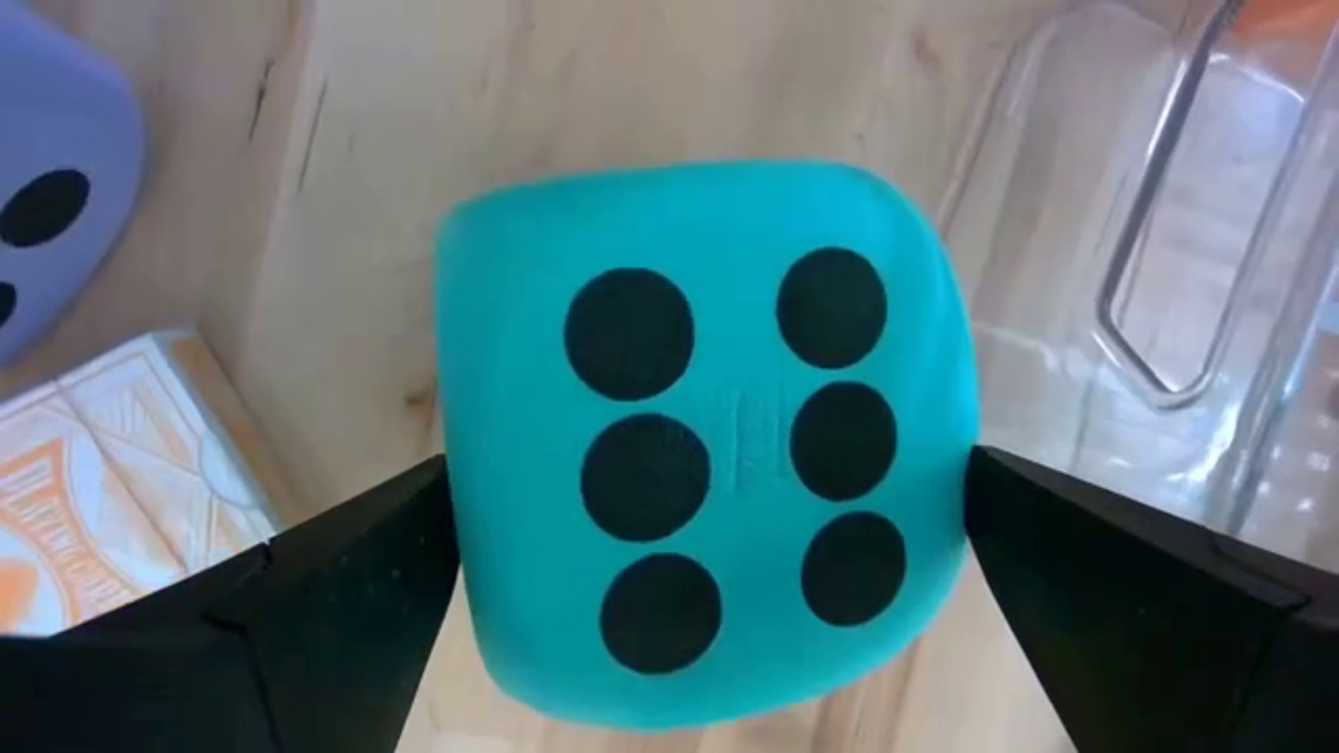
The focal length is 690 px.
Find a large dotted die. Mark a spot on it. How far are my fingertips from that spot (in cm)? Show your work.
Where the fingertips would meet: pixel (732, 490), depth ≈ 10.9 cm
Large dotted die: pixel (708, 383), depth ≈ 9.3 cm
Ahead = object depth − fingertip depth = 9.3 − 10.9 = -1.6 cm
Right of the fingertips ≈ -0.5 cm
Down from the fingertips ≈ -1.7 cm
Straight-line distance = √(ahead² + right² + down²) = √((-1.6)² + (-0.5)² + (-1.7)²) = 2.4 cm
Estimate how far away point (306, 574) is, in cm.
6.7
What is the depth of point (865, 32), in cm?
16.5
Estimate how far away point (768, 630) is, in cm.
9.6
